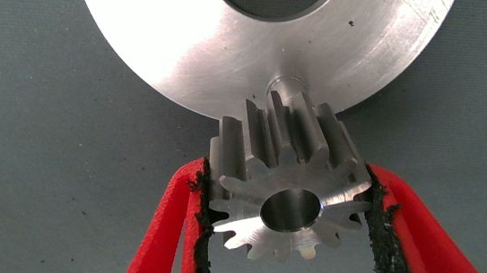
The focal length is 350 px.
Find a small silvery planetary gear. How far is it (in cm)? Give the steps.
Pixel: (290, 175)
Endpoints: (212, 175), (369, 175)
Size in pixels = 369 - 212 = 157 px
Real size ~ 3.8 cm
Depth = focal length * real size / size in pixels = 350 * 3.8 / 157 = 8.5 cm
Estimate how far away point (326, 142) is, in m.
0.079
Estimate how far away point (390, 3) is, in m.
0.126
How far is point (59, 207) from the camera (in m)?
0.158
